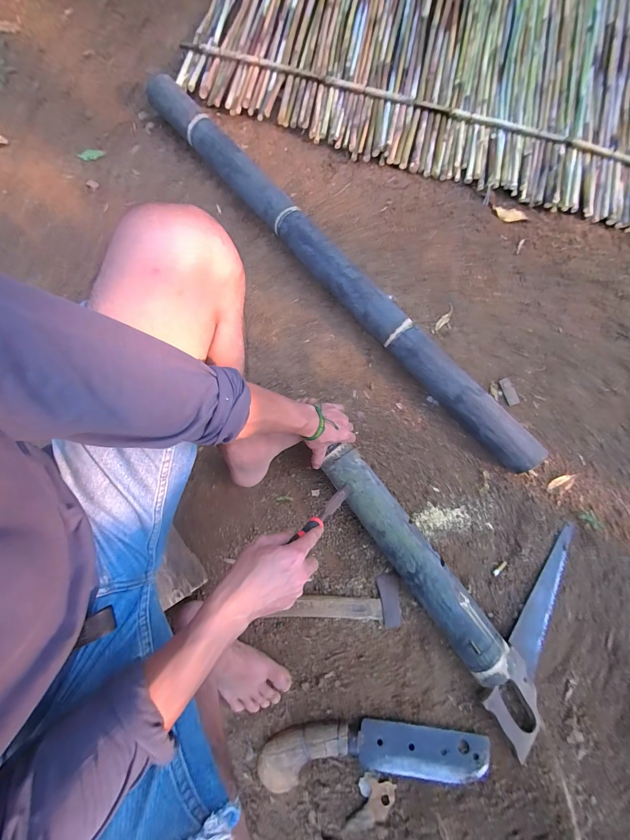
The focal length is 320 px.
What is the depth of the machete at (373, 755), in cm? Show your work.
Edges: (258, 758), (491, 749)
Real span ≈ 39.1 cm
Span in pixels = √((491 − 258)² + (758 − 749)²) = 233 px
Depth = focal length × real span / span in pixels = 320 × 39.1 / 233 = 53.7 cm
